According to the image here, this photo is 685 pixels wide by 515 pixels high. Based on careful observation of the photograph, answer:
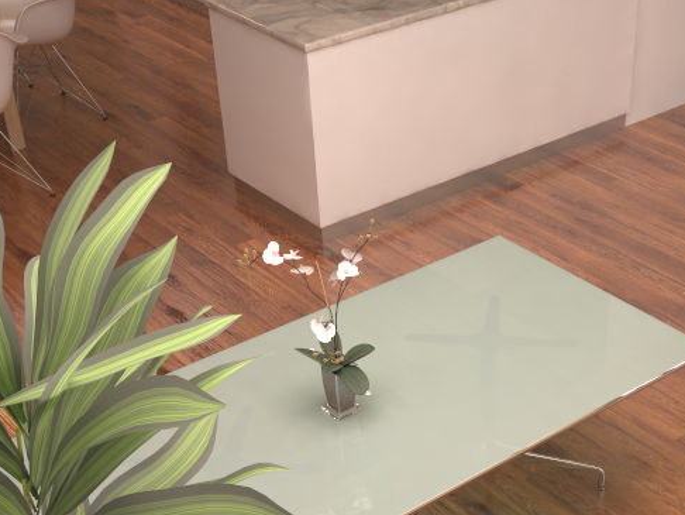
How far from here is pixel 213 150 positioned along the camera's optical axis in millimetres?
6404

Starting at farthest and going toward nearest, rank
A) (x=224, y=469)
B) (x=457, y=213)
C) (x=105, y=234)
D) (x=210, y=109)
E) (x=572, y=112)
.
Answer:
(x=210, y=109)
(x=572, y=112)
(x=457, y=213)
(x=224, y=469)
(x=105, y=234)

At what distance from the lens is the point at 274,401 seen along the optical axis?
3493 mm

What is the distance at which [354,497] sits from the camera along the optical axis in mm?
3104

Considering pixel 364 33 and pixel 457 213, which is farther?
pixel 457 213

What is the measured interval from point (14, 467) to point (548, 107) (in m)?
4.82

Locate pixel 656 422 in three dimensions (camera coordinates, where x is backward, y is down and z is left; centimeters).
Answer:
(-422, 57, -109)

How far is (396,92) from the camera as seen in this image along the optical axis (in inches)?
212

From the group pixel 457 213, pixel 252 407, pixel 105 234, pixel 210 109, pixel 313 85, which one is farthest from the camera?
pixel 210 109

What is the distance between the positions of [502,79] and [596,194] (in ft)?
2.22

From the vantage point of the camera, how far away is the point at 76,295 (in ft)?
4.91

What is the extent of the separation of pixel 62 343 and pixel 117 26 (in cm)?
688

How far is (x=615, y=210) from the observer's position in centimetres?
562

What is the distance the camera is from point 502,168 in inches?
236

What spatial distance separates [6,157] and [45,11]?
844mm

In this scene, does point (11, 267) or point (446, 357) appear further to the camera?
point (11, 267)

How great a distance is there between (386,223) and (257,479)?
2566 mm

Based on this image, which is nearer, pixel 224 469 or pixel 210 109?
pixel 224 469

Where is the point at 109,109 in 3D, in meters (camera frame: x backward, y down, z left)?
(-6.93, -0.78, 1.24)

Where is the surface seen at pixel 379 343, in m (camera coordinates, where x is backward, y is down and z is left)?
(-3.72, 0.26, -0.11)

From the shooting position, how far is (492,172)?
19.5ft

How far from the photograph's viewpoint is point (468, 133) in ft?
18.8

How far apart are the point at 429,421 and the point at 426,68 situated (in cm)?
242
